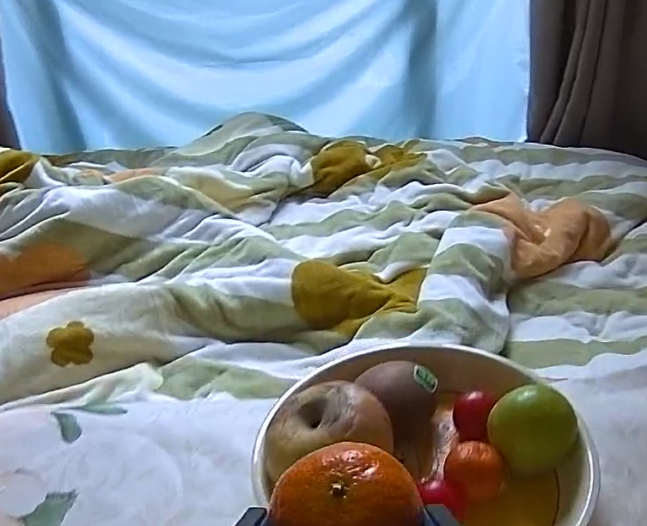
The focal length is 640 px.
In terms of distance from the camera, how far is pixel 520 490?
0.34m

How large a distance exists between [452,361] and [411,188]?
717 mm

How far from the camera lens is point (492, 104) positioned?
1548 mm

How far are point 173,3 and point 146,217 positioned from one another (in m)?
0.73

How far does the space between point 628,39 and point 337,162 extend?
73.0 centimetres

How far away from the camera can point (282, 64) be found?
1.50 m

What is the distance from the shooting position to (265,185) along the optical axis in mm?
1133

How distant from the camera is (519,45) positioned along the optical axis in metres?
1.48

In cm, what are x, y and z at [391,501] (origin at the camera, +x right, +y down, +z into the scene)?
(1.4, 4.9, 12.6)

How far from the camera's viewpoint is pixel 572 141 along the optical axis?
55.49 inches

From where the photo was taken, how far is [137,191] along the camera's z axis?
39.07 inches

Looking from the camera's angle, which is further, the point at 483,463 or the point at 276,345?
the point at 276,345

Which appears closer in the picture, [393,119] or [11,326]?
[11,326]

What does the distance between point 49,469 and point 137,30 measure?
51.67 inches

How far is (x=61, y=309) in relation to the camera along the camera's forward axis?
2.637 ft

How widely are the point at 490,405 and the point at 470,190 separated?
736mm

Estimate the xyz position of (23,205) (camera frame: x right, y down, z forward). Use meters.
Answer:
(-0.477, -0.106, 0.949)

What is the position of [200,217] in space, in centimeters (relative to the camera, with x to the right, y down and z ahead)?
(-19.2, -7.4, 99.5)

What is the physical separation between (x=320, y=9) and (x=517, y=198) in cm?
72.4

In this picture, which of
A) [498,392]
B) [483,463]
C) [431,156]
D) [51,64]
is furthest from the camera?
[51,64]

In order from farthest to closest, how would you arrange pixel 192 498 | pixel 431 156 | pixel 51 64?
1. pixel 51 64
2. pixel 431 156
3. pixel 192 498

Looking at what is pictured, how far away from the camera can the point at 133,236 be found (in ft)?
3.13
